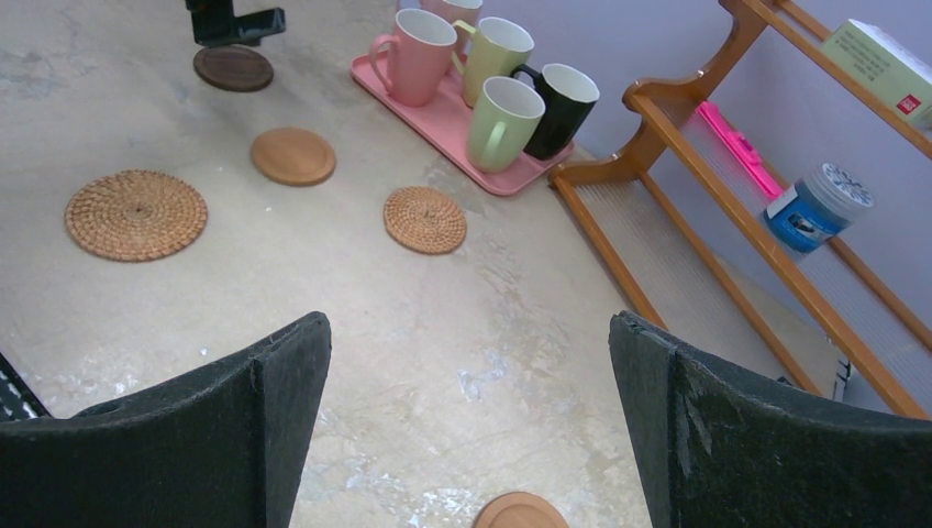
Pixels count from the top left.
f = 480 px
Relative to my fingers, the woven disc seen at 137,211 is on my left.
